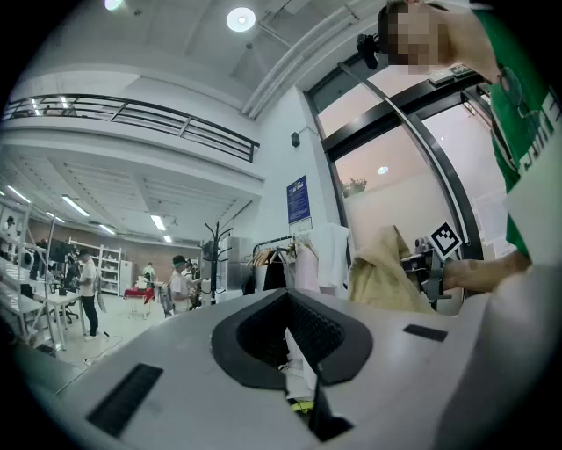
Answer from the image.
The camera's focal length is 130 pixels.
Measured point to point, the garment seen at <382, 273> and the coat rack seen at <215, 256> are 1348mm apart.
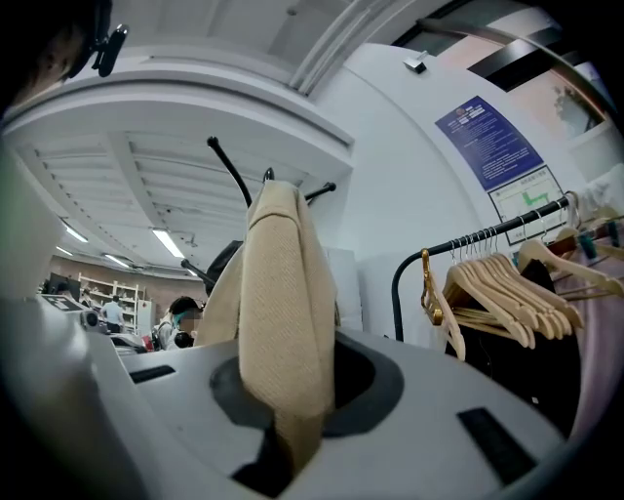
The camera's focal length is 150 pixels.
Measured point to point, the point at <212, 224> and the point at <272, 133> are 1923mm apart.
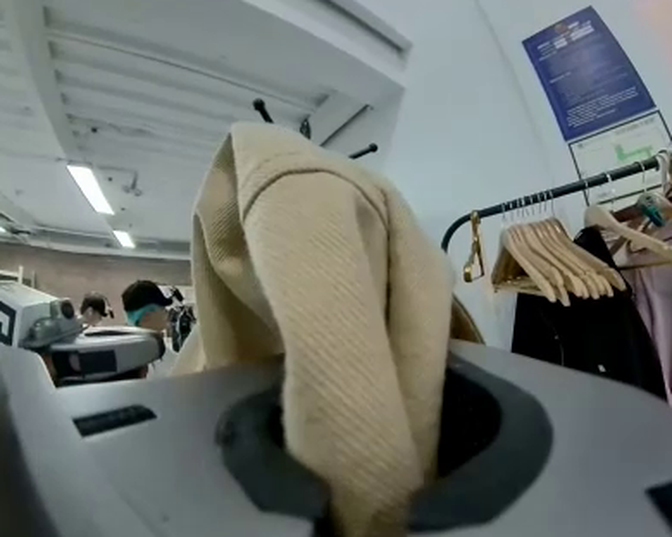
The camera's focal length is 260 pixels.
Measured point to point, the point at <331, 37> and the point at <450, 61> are 552mm apart.
